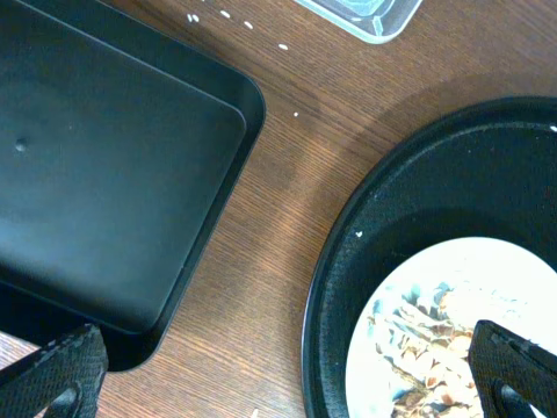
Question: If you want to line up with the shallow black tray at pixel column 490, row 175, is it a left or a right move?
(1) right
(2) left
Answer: (1)

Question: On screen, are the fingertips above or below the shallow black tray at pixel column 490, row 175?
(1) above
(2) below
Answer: (2)

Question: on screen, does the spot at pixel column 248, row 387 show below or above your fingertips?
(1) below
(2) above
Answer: (1)

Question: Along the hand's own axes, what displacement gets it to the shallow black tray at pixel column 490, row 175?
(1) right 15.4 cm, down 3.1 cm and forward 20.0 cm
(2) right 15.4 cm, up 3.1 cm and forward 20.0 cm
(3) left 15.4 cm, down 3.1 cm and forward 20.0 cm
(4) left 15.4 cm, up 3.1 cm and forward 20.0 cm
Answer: (1)

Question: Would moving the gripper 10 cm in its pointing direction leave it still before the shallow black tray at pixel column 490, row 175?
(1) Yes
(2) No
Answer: (1)

